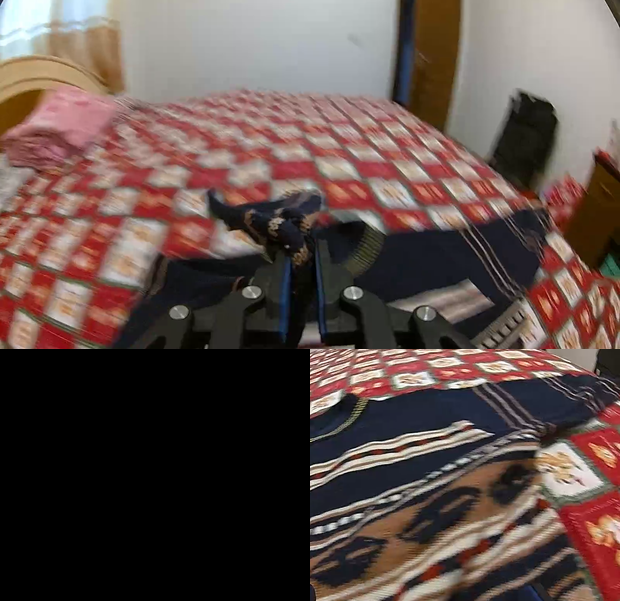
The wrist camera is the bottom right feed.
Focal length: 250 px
Please verify whether the lens is less than 90 centimeters from pixel (507, 404).
Yes.

Any idea how far pixel (507, 404) is from pixel (331, 572), in centimeters? Just the number.
31.7

Estimate depth: pixel (540, 424). In centimeters, please. Just the number.
30.2

Distance, pixel (330, 509) to pixel (540, 424), in centimeters? Just the number.
26.1

